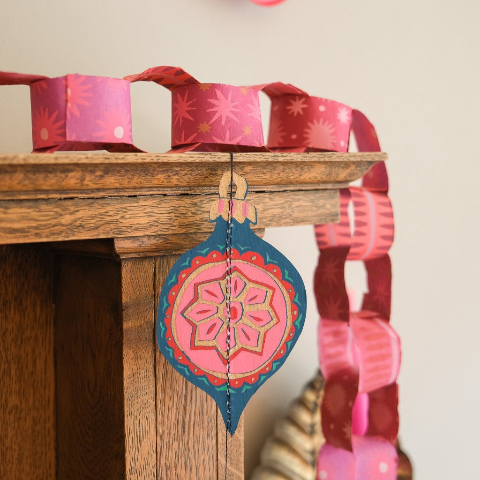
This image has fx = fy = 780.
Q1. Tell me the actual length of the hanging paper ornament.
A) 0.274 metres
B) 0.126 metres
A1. B

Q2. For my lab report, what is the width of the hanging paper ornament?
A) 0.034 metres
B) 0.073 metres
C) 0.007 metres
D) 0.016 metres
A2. B

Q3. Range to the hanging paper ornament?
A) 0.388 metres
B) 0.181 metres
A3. A

